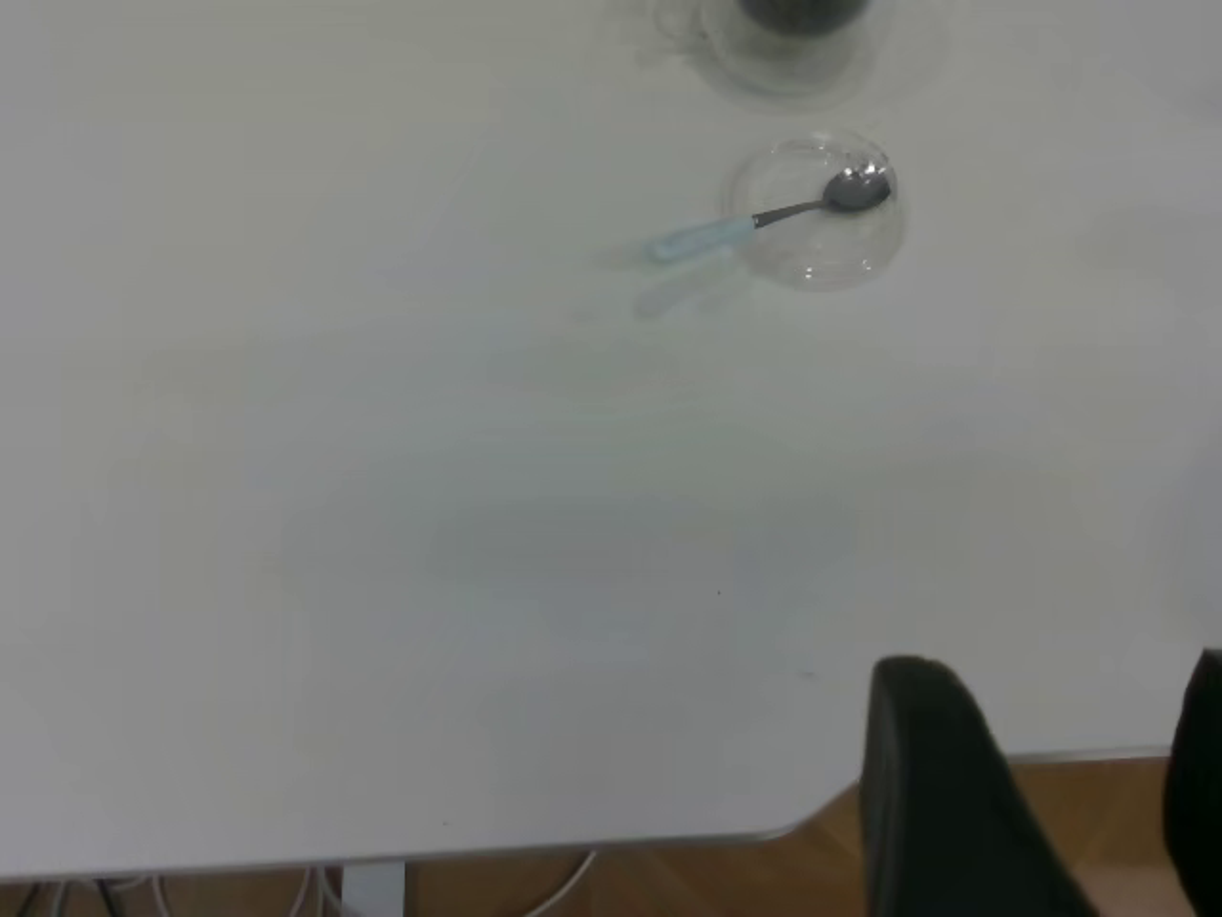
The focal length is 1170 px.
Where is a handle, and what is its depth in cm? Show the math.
Location: (684, 243)
Edge pixels: (650, 253), (753, 224)
Span in pixels = √((753 − 650)² + (253 − 224)²) = 107 px
Actual span ≈ 5.1 cm
Distance from the camera = focal length × actual span ÷ span in pixels = 1170 × 5.1 ÷ 107 = 55.8 cm
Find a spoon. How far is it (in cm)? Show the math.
Location: (854, 190)
Edge pixels: (651, 257), (887, 179)
Span in pixels = √((887 − 651)² + (257 − 179)²) = 249 px
Actual span ≈ 12.1 cm
Distance from the camera = focal length × actual span ÷ span in pixels = 1170 × 12.1 ÷ 249 = 56.9 cm
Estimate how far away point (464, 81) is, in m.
0.593
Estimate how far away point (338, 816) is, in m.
0.442
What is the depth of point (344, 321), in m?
0.532
